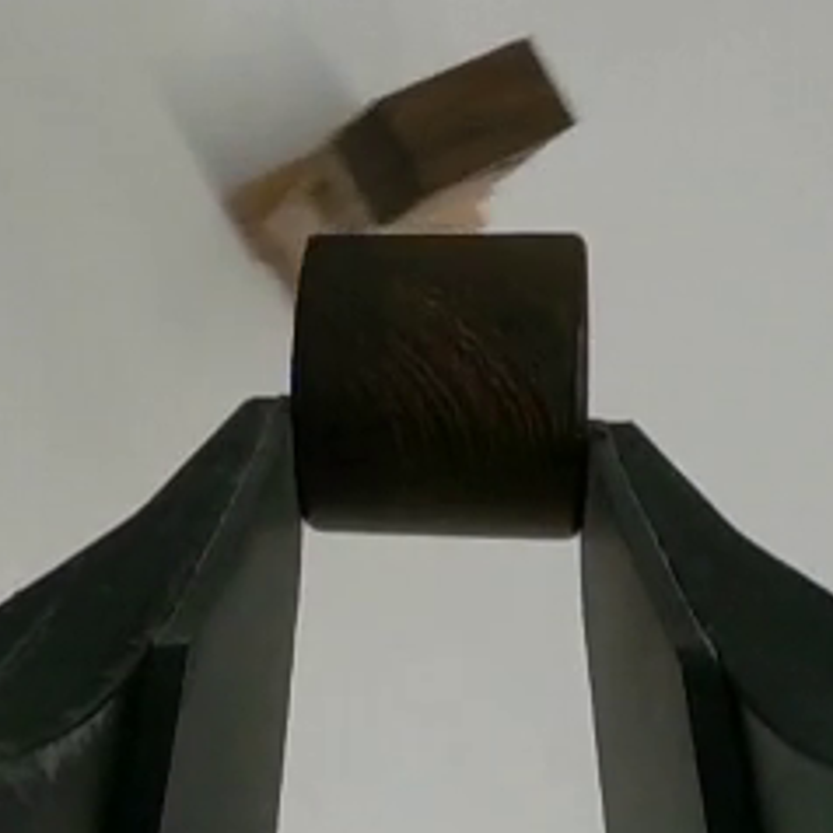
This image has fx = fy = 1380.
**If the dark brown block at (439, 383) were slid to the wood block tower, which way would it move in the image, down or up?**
up

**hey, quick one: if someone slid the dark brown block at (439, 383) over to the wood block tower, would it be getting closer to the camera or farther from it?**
farther

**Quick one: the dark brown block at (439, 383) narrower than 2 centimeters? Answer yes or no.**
no

